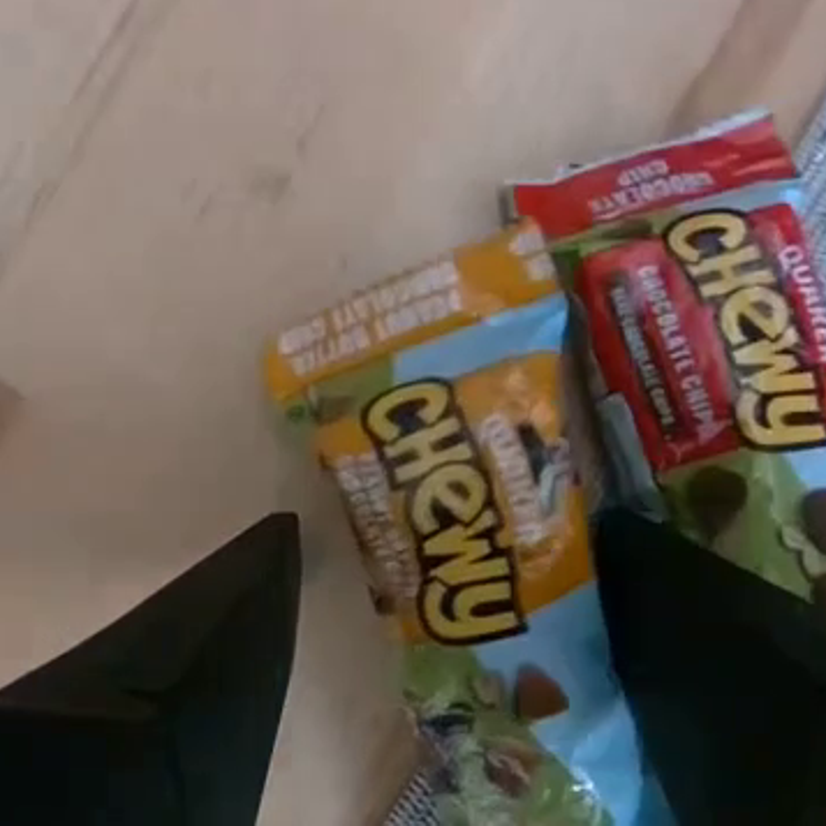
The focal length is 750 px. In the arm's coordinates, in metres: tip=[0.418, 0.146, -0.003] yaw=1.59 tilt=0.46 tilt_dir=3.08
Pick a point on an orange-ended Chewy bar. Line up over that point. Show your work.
Orange-ended Chewy bar: pixel (447, 537)
Where the gripper would land: (449, 538)
Error right in the picture ≈ -0.004 m
Error up in the picture ≈ 0.001 m
Picture right, in the arm's axes = (cos(yaw), sin(yaw)) = (cos(1.59), sin(1.59)) = (-0.019, 1.000)
Picture up, in the arm's axes = (-sin(yaw), cos(yaw)) = (-1.000, -0.019)
Move = error right × picture right + error up × picture up = -0.004 × (-0.019, 1.000) + 0.001 × (-1.000, -0.019) = (-0.001, -0.004) m
Target = tip + move = (0.418, 0.146) + (-0.001, -0.004) = (0.417, 0.142) m
Distance to move = √((-0.001)² + (-0.004)²) = 0.004 m
Already lined up (within 0.02 m)? 0.004 < 0.02, so yes
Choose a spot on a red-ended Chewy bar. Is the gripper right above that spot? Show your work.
Red-ended Chewy bar: pixel (736, 410)
Where the gripper would land: (449, 538)
Error right in the picture ≈ 0.031 m
Error up in the picture ≈ 0.017 m
Picture right, in the arm's axes = (cos(yaw), sin(yaw)) = (cos(1.59), sin(1.59)) = (-0.019, 1.000)
Picture up, in the arm's axes = (-sin(yaw), cos(yaw)) = (-1.000, -0.019)
Move = error right × picture right + error up × picture up = 0.031 × (-0.019, 1.000) + 0.017 × (-1.000, -0.019) = (-0.018, 0.031) m
Target = tip + move = (0.418, 0.146) + (-0.018, 0.031) = (0.400, 0.177) m
Distance to move = √((-0.018)² + 0.031²) = 0.036 m
Lined up (within 0.02 m)? 0.036 ≥ 0.02, so no
